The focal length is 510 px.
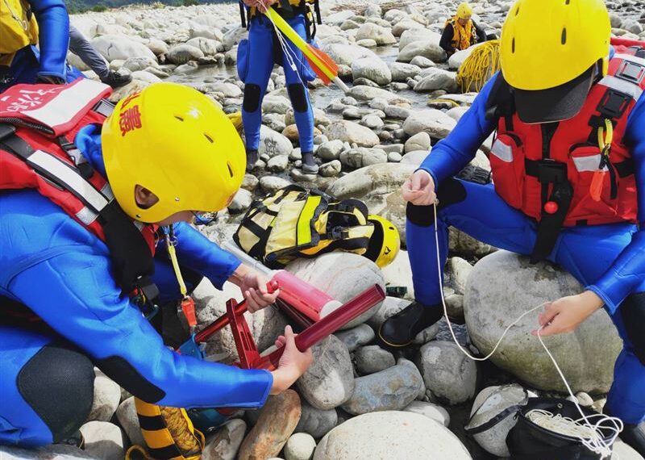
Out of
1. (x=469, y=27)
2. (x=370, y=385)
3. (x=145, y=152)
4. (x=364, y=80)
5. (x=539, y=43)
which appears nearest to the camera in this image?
(x=145, y=152)

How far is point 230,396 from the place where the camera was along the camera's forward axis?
213 centimetres

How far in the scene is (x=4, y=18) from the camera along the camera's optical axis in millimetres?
3125

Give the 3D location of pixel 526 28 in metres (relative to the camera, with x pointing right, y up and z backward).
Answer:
(0.94, 0.93, -2.37)

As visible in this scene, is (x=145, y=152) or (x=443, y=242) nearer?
(x=145, y=152)

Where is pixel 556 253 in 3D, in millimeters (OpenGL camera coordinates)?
(1349, -137, -2957)

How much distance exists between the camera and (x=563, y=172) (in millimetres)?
2758

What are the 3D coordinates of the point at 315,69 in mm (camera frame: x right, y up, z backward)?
(-72, 1680, -5359)

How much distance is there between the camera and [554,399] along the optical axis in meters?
2.54

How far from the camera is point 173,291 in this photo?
3.10 meters

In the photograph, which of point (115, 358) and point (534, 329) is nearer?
point (115, 358)

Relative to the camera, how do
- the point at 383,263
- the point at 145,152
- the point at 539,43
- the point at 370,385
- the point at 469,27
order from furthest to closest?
1. the point at 469,27
2. the point at 383,263
3. the point at 370,385
4. the point at 539,43
5. the point at 145,152

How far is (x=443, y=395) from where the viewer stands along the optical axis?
3.00m

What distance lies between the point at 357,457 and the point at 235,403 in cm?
61

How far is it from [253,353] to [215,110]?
1.31 meters

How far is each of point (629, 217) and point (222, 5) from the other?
36.5 m

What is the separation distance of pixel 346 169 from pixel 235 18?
19661mm

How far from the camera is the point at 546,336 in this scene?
9.57 feet

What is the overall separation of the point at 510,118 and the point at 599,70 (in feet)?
1.69

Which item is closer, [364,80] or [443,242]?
[443,242]

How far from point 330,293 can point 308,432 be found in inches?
36.1

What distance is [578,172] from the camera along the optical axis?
2713mm

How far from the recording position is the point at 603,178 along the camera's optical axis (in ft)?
8.68
